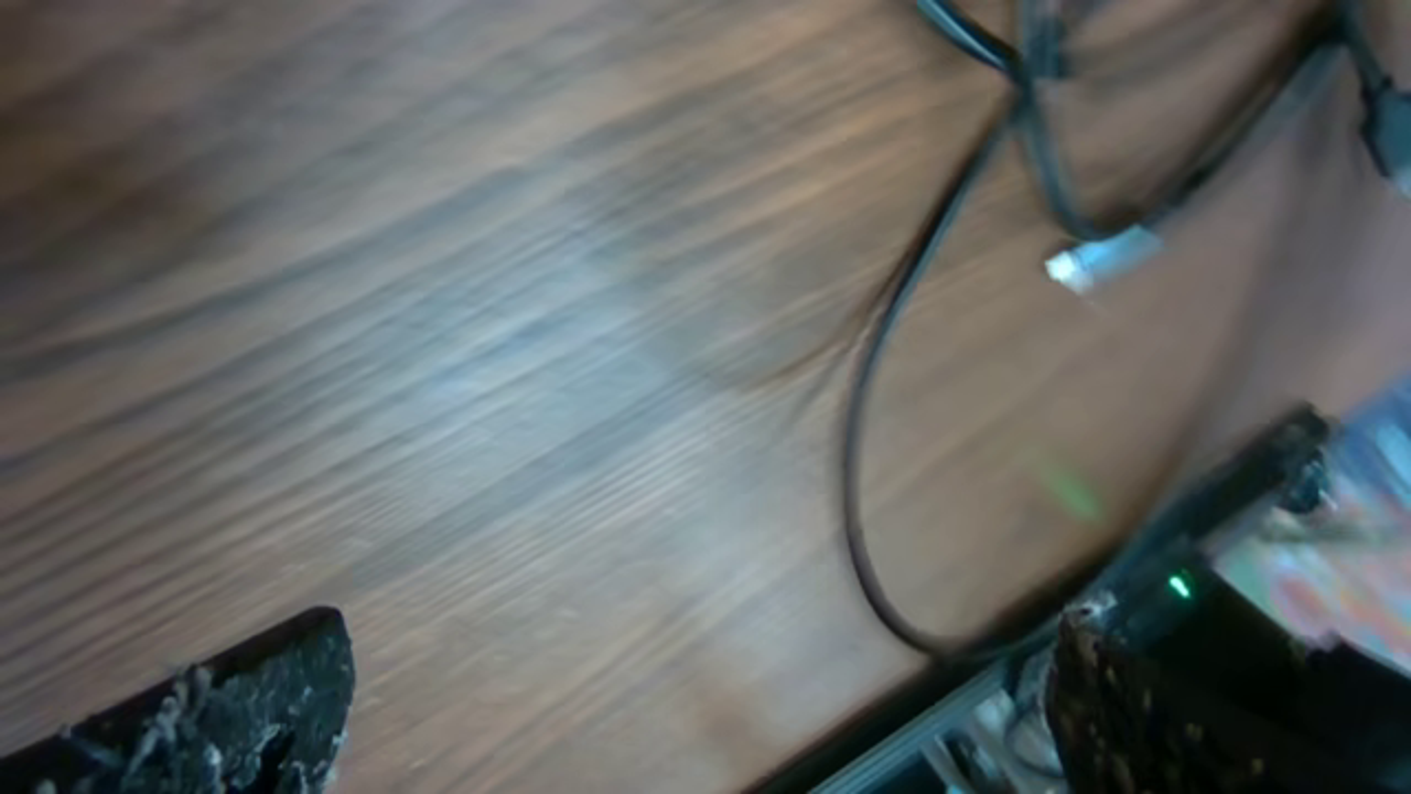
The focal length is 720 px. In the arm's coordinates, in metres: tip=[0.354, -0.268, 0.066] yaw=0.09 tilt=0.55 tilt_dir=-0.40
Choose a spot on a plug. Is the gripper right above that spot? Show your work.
Plug: pixel (1379, 142)
Going straight down, the gripper lands at: (531, 357)
Gap right in the picture ≈ 0.317 m
Gap up in the picture ≈ -0.010 m, ignoring height (the point only appears above the landing spot because of the viewpoint)
Picture right, in the arm's axes = (cos(yaw), sin(yaw)) = (cos(0.09), sin(0.09)) = (0.996, 0.090)
Picture up, in the arm's axes = (-sin(yaw), cos(yaw)) = (-0.090, 0.996)
Move = gap right × picture right + gap up × picture up = 0.317 × (0.996, 0.090) + (-0.010) × (-0.090, 0.996) = (0.317, 0.019) m
Target = tip + move = (0.354, -0.268) + (0.317, 0.019) = (0.671, -0.249) m
Distance to move = √(0.317² + 0.019²) = 0.318 m
Lined up (within 0.02 m)? 0.318 ≥ 0.02, so no
